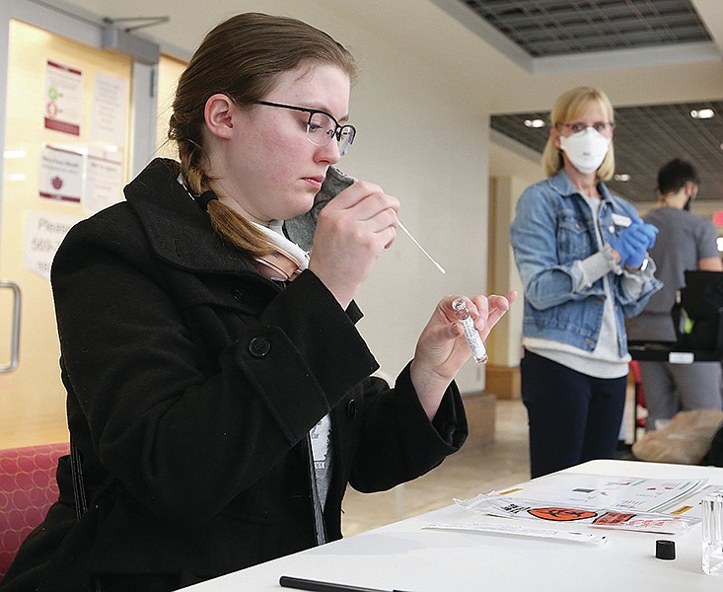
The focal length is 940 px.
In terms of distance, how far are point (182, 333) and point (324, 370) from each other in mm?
181

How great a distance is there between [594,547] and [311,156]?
1.88ft

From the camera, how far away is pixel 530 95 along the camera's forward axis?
290 inches

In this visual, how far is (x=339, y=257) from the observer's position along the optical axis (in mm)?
1009

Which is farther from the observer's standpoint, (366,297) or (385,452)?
(366,297)

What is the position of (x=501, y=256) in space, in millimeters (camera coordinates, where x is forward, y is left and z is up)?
(11273, -1688, 482)

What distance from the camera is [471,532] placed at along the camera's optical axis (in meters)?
1.01

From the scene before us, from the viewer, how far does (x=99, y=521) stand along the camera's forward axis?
3.43 ft

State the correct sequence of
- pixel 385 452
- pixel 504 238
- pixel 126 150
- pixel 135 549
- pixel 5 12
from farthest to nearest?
pixel 504 238 > pixel 126 150 > pixel 5 12 > pixel 385 452 > pixel 135 549

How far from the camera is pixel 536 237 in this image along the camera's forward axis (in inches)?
107

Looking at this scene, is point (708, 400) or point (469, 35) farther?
point (469, 35)

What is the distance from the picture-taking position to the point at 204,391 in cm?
97

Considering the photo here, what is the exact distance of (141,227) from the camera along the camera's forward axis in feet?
3.60

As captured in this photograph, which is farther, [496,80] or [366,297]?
[496,80]

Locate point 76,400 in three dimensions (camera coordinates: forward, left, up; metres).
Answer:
(1.11, 0.34, -0.12)

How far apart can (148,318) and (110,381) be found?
88 millimetres

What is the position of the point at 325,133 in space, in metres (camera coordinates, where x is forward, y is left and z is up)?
(1.18, 0.05, 0.20)

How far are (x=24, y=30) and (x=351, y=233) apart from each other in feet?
10.0

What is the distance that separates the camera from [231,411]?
3.11ft

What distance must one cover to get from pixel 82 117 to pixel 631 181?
9.84 m

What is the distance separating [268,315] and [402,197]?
17.1ft

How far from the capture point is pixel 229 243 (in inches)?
45.4

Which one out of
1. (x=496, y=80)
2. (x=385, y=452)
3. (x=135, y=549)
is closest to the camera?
(x=135, y=549)
